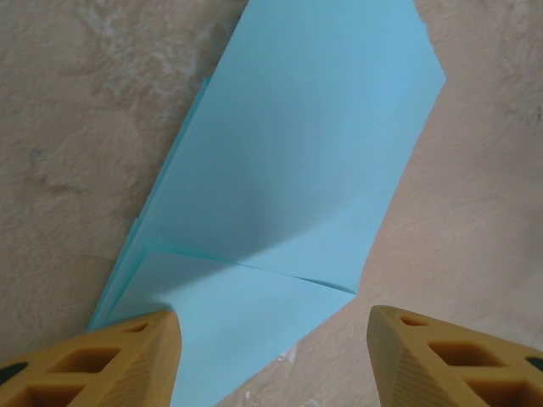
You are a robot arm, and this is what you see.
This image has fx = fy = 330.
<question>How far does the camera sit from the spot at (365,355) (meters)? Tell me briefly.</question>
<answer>0.158 m, roughly.</answer>
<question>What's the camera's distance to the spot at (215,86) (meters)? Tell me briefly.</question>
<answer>0.088 m or so.</answer>
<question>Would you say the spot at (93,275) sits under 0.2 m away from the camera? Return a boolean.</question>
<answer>True</answer>
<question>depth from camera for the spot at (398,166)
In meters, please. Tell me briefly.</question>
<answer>It's roughly 0.140 m from the lens.</answer>
